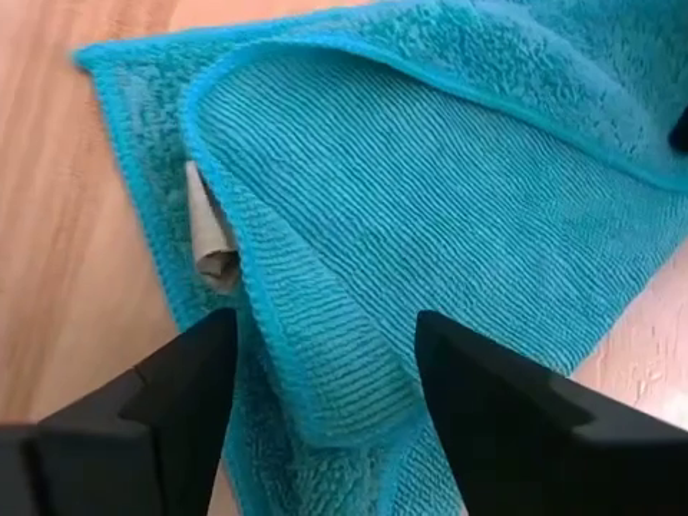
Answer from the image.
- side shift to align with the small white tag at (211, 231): left by 30 mm
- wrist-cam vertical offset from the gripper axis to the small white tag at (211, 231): up by 22 mm
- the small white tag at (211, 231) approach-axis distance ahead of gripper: 15 mm
